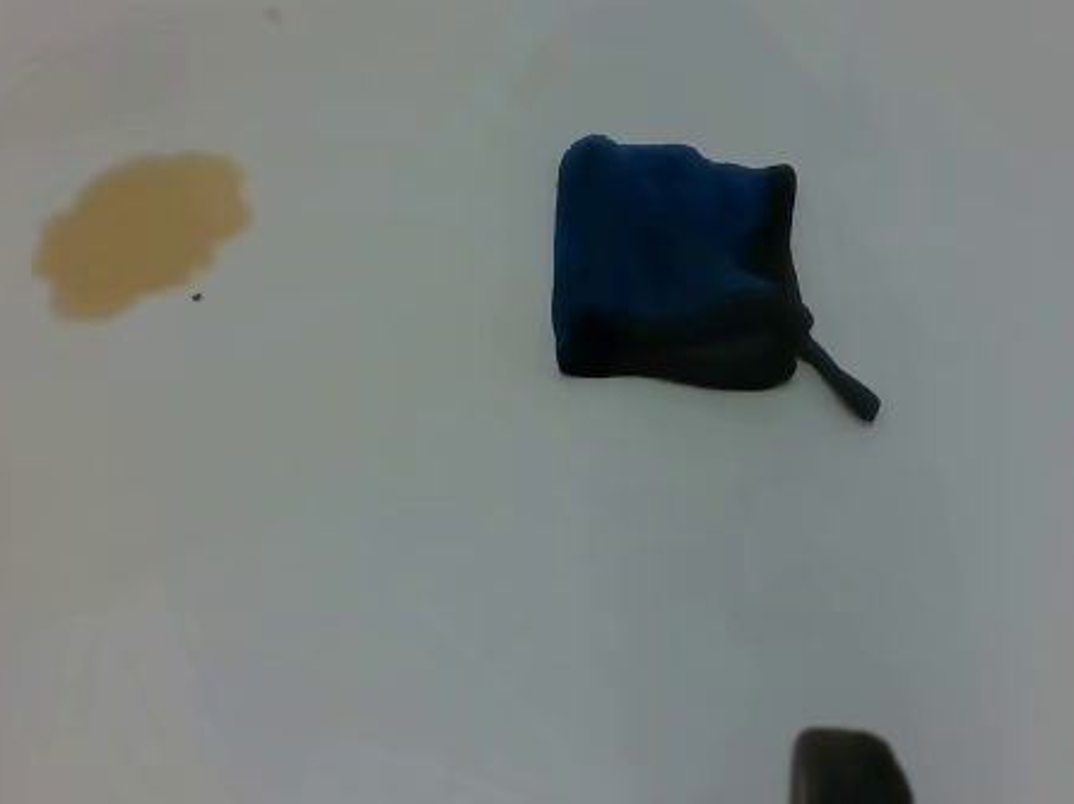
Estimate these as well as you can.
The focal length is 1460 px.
Do you know how wide the stain is? -> Measured across, the stain comes to 0.091 m.
Guess how far the rag is from the lens. -> Looking through the camera, the rag is about 0.570 m away.
